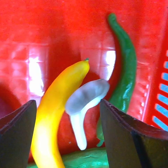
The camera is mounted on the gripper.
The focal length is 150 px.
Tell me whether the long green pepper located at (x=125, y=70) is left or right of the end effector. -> Right.
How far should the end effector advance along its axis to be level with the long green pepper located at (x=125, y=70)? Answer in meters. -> 0.051 m.
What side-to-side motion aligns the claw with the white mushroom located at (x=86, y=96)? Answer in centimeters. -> 2.1 cm to the right.
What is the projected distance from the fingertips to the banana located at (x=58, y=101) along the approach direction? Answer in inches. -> 0.4 in.
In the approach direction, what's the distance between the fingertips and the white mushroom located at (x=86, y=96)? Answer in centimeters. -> 1.3 cm.
